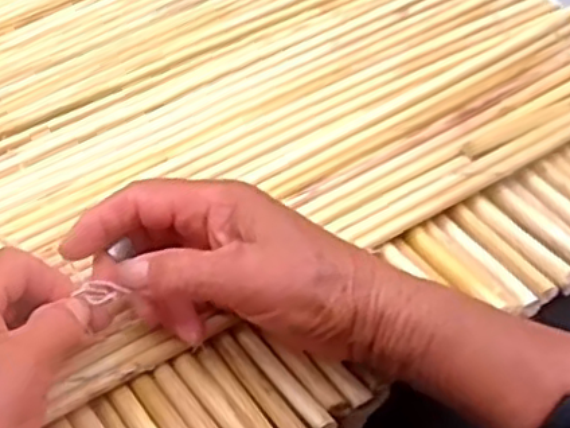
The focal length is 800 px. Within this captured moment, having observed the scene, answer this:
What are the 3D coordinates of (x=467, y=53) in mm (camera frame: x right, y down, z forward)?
(105, -98, 526)

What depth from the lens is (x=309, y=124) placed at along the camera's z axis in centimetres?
47.6

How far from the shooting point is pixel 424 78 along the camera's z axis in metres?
0.51

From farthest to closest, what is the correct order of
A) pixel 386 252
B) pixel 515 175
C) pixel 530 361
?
1. pixel 515 175
2. pixel 386 252
3. pixel 530 361

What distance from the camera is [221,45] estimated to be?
0.51 metres

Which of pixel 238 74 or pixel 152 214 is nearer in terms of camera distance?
pixel 152 214

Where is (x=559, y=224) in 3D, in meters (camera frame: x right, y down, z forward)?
(0.135, 0.005, 0.457)

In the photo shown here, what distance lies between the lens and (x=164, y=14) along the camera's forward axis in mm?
520

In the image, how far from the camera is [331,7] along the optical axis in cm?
54.7

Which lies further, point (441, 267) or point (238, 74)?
point (238, 74)

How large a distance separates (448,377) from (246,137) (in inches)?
7.52

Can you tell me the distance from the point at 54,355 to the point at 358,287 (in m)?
0.12

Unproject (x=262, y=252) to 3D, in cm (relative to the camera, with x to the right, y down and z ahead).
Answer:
(-1.0, 1.5, 31.3)

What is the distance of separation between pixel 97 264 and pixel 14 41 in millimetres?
232

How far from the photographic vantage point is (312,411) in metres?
0.36

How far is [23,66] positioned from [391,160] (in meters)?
0.23

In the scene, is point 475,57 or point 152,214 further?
point 475,57

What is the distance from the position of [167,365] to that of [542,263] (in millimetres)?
198

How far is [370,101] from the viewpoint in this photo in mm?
493

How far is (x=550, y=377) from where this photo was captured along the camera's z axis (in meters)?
0.32

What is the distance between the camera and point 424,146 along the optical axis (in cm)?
47.0

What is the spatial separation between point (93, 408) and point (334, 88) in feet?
0.82

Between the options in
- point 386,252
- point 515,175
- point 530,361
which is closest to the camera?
point 530,361
